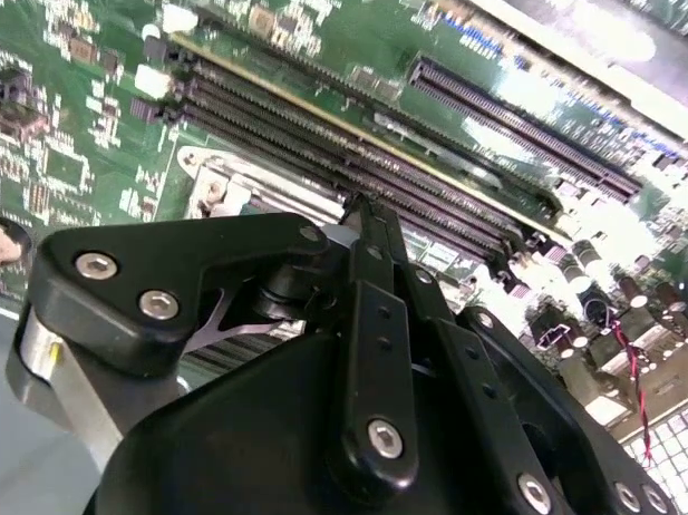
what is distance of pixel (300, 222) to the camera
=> 12.0 cm from the camera.
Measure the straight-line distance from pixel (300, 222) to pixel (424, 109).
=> ~6.6 cm
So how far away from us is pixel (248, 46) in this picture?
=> The depth is 13.8 cm.
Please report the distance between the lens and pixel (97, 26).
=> Close to 14.4 cm.
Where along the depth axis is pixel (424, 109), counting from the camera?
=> Around 15.2 cm.
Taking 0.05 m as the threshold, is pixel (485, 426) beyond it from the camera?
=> Yes.
